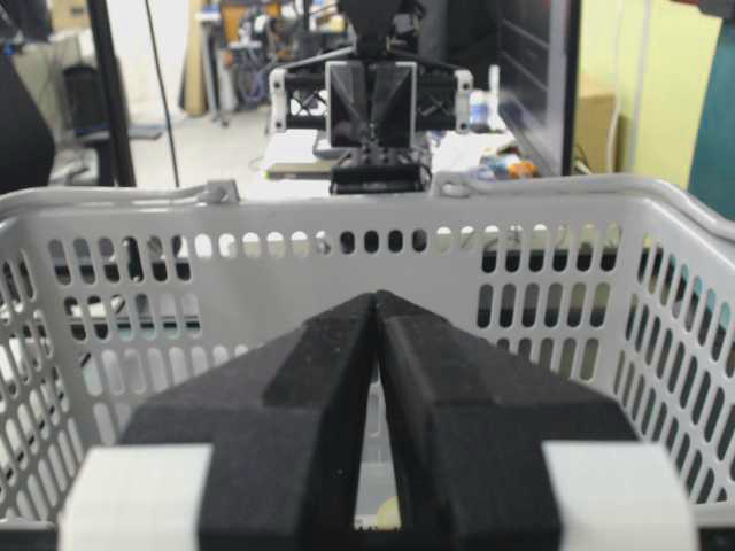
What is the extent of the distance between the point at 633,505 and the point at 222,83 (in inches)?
184.93

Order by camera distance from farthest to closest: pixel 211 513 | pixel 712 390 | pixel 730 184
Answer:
pixel 730 184, pixel 712 390, pixel 211 513

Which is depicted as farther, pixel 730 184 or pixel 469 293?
pixel 730 184

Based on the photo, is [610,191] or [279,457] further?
[610,191]

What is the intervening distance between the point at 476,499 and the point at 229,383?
35 millimetres

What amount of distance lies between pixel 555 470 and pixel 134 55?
15.218 ft

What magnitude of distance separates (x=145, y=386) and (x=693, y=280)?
33.7 cm

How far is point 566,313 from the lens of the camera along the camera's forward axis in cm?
47.8

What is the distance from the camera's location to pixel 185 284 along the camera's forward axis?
0.454 m

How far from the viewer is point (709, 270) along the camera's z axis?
384 mm

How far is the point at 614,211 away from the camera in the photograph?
453 mm

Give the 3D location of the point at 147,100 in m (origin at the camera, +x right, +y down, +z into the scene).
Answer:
(-1.275, -1.103, 4.422)

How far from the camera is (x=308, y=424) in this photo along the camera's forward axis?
82 mm

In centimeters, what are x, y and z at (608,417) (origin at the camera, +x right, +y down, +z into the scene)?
(2.7, 1.5, 8.3)

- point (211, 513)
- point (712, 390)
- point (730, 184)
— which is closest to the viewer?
point (211, 513)

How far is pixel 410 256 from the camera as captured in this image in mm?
453

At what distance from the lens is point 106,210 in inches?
16.61

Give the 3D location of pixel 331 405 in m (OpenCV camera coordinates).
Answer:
(-0.004, 0.014, 0.089)

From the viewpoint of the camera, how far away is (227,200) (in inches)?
17.27

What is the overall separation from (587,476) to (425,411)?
2.0 centimetres

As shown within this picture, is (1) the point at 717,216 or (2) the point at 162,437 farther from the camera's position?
(1) the point at 717,216

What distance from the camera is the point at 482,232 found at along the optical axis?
0.449 metres

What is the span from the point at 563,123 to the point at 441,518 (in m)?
1.091
